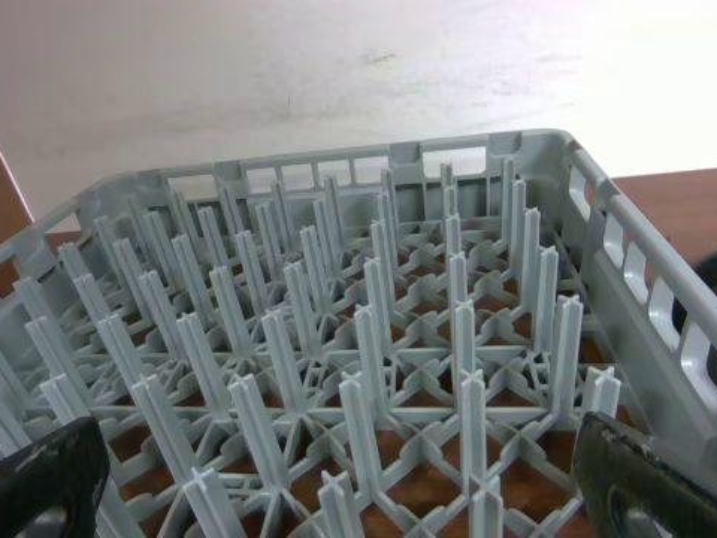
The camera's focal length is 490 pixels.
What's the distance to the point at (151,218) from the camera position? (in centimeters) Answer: 45.0
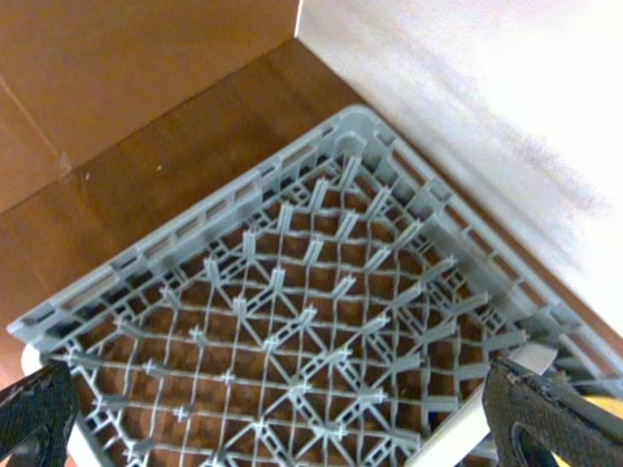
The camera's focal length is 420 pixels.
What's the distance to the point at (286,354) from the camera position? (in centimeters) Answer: 49.0
